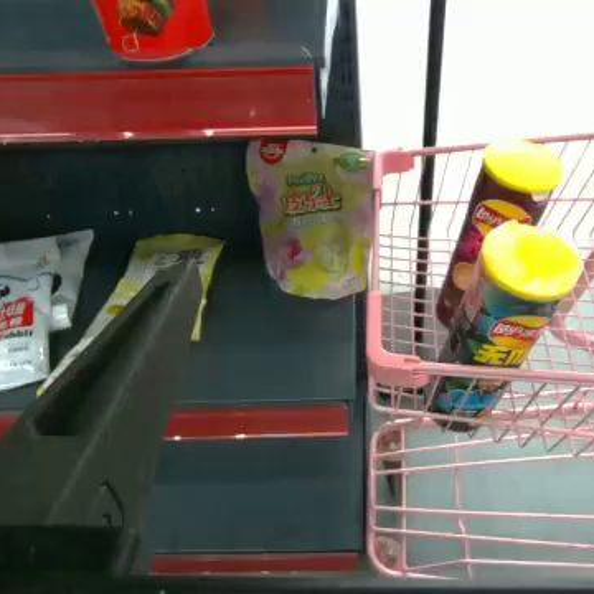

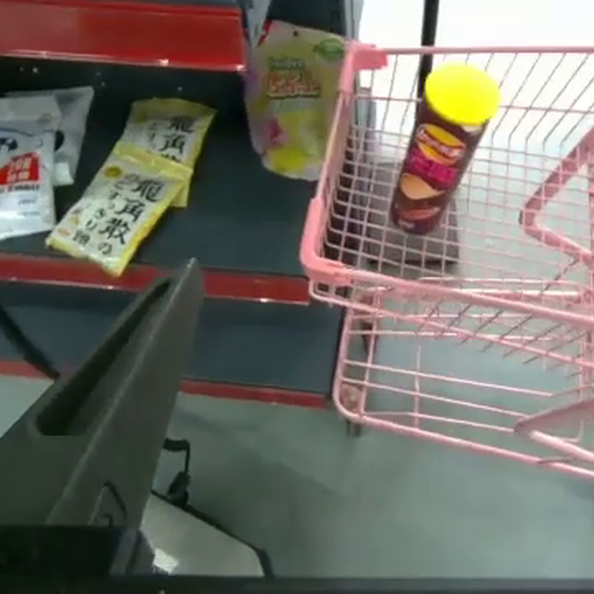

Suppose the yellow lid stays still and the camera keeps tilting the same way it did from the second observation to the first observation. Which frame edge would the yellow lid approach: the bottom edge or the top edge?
The bottom edge.

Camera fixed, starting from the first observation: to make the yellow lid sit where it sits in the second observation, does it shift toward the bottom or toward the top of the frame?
Toward the top.

